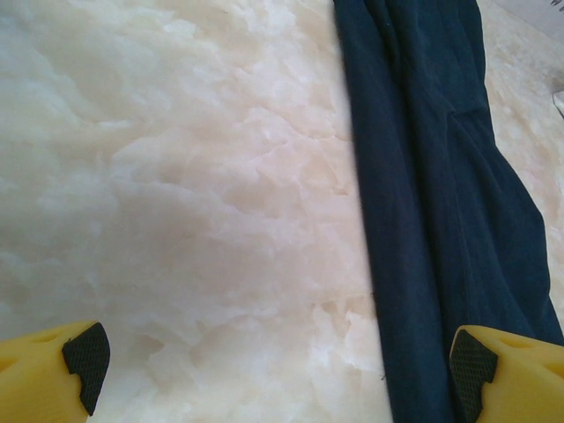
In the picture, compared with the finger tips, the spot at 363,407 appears lower.
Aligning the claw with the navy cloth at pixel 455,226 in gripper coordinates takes 12.4 centimetres to the right and 4.2 centimetres down.
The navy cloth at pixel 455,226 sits 19.5 centimetres from the gripper's fingertips.
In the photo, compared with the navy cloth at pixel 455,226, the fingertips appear lower.
